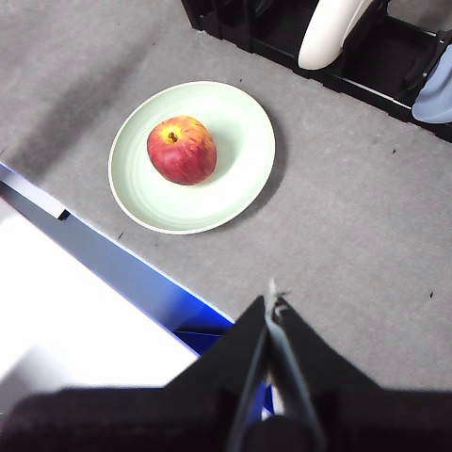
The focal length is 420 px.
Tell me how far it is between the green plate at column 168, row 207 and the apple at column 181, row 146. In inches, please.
~3.3 inches.
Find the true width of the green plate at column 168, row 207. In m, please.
~0.197 meters.
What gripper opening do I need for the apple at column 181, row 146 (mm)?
~68 millimeters.
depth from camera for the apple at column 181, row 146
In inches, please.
~17.5 inches.
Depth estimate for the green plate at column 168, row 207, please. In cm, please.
~49.2 centimeters.
